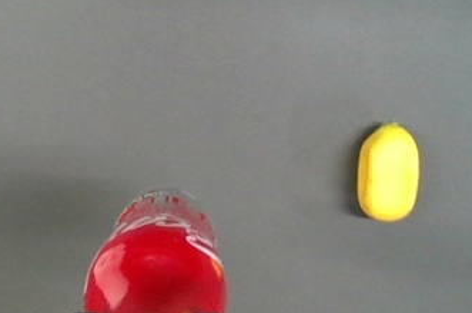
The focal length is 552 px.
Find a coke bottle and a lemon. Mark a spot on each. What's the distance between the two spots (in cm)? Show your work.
Coke bottle: pixel (153, 272), depth: about 16.6 cm
Lemon: pixel (386, 170), depth: about 45.9 cm
Offset across the image: about 18.7 cm
Depth offset = 45.9 - 16.6 = 29.3 cm
Straight-line distance = sqrt(offset across the image^2 + depth offset^2) = sqrt(18.7^2 + 29.3^2) = 34.8 cm
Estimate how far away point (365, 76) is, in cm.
49.0
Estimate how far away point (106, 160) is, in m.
0.516
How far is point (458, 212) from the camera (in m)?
0.512
